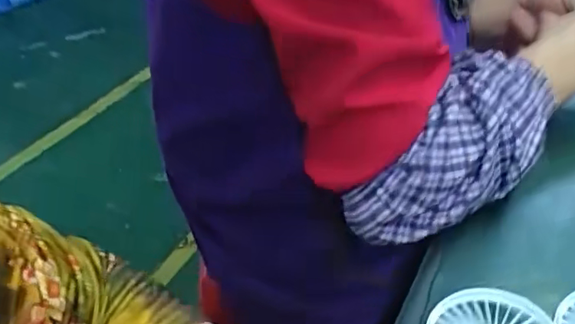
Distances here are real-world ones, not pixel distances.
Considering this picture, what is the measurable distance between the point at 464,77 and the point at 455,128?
0.059m

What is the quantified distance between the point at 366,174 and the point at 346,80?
0.074 metres

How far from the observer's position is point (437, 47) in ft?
1.252

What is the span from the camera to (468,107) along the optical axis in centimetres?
42.1

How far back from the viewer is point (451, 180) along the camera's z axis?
391 millimetres

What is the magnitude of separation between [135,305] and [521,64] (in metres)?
0.358

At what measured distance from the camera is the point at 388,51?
14.37 inches

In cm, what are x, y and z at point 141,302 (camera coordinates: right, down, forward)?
(-8.3, 8.1, 32.5)

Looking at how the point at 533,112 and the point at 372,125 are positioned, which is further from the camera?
the point at 533,112

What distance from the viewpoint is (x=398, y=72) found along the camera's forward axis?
15.26 inches

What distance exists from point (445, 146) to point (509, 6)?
1.275 ft

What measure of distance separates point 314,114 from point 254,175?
5.49 inches

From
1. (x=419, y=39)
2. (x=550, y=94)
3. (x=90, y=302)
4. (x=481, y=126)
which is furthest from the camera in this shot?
(x=550, y=94)

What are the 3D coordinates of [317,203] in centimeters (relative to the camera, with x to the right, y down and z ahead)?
(2.9, 3.9, 51.6)

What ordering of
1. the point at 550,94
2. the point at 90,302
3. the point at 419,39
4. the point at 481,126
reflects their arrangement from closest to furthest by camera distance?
the point at 90,302 → the point at 419,39 → the point at 481,126 → the point at 550,94

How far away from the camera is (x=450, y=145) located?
389mm

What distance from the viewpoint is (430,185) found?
15.00 inches

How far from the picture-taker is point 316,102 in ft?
1.332

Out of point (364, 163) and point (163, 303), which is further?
point (364, 163)

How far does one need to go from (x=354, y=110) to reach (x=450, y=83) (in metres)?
0.097

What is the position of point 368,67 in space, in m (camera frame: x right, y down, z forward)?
(0.054, -0.062, 0.368)

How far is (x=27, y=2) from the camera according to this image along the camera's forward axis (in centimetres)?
195.2
